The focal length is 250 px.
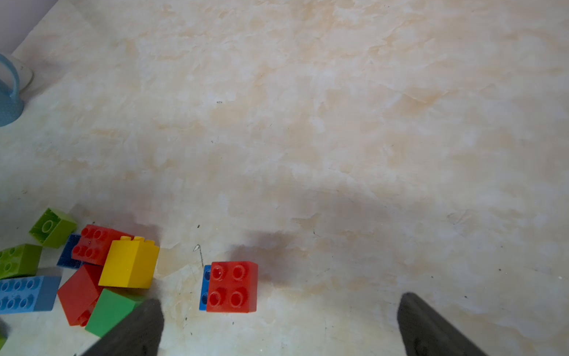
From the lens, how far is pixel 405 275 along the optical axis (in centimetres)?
21.2

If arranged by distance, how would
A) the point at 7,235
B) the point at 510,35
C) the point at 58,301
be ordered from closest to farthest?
1. the point at 58,301
2. the point at 510,35
3. the point at 7,235

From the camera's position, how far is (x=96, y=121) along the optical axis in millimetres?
365

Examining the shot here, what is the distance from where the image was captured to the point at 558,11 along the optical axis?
286mm

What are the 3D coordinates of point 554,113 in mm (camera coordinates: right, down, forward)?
(263, -59, 242)

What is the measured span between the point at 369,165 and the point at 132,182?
0.284m

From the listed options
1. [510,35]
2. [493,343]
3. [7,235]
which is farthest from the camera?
[7,235]

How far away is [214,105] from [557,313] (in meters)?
0.378

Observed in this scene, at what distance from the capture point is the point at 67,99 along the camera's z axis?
1.311ft

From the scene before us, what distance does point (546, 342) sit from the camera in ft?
0.591

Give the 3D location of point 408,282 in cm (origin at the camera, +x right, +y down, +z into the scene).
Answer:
(10.4, 8.1, 21.0)

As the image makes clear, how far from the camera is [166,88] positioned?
364 millimetres

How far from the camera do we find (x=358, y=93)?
29.5cm

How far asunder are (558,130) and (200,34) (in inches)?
18.45

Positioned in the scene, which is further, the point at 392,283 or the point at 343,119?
the point at 343,119

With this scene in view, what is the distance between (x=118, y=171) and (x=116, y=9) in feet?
1.233

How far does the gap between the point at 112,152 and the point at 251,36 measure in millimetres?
256

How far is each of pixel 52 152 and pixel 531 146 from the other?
59.0 cm

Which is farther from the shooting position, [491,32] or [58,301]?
[491,32]

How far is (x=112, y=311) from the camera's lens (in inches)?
8.42

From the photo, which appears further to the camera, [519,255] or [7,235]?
[7,235]

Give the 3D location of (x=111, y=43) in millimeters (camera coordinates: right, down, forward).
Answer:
(-319, -232, 441)

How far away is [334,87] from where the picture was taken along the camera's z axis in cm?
30.5
